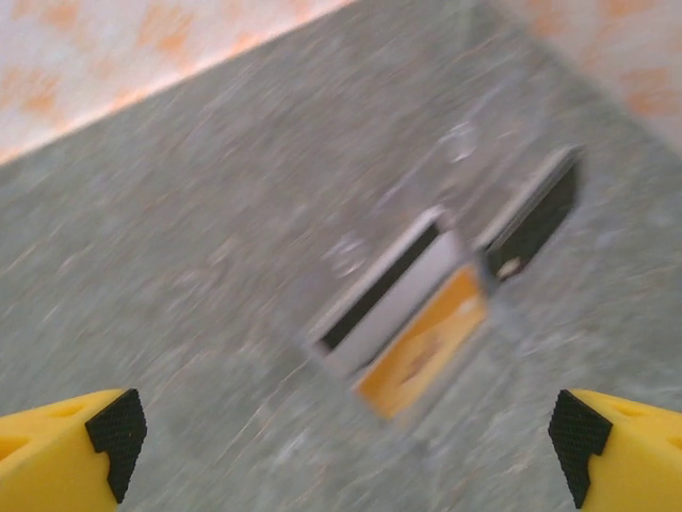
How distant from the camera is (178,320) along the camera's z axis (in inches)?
12.18

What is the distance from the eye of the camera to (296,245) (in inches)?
12.75

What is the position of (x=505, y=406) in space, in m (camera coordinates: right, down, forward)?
(0.098, 0.095, 0.254)

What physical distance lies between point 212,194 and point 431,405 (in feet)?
0.795

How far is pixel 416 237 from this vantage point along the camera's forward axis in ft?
0.647

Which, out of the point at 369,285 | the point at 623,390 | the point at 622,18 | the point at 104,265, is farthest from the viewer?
the point at 622,18

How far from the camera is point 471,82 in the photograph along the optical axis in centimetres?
37.6

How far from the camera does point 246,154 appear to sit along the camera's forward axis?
373mm

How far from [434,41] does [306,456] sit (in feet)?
1.253

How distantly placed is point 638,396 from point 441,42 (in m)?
0.341

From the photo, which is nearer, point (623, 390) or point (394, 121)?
point (623, 390)

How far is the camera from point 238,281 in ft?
1.041

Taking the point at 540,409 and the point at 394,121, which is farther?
the point at 394,121

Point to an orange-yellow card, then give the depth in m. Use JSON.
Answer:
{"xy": [433, 347], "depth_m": 0.223}

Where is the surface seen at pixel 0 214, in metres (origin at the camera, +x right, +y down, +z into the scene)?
(-0.318, -0.035, 0.381)

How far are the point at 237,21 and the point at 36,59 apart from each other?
18.9 cm

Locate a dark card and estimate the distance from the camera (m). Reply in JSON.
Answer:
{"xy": [533, 219], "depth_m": 0.236}

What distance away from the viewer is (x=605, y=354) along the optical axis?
25.9 centimetres

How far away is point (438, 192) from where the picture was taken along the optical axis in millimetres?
328
